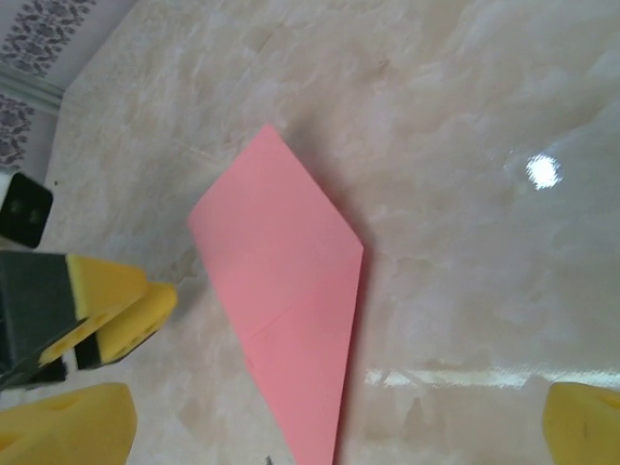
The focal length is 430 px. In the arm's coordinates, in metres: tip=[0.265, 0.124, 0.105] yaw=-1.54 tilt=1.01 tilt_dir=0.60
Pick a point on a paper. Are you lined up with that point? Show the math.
Paper: pixel (289, 292)
Going straight down, the gripper lands at: (503, 398)
Gap right in the image ≈ -0.104 m
Gap up in the image ≈ 0.055 m
Image right, in the arm's axes = (cos(yaw), sin(yaw)) = (cos(-1.54), sin(-1.54)) = (0.031, -1.000)
Image up, in the arm's axes = (-sin(yaw), cos(yaw)) = (1.000, 0.031)
Move = gap right × image right + gap up × image up = -0.104 × (0.031, -1.000) + 0.055 × (1.000, 0.031) = (0.052, 0.106) m
Target = tip + move = (0.265, 0.124) + (0.052, 0.106) = (0.317, 0.230) m
Length of the move = √(0.052² + 0.106²) = 0.118 m
Lined up (within 0.02 m)? 0.118 ≥ 0.02, so no
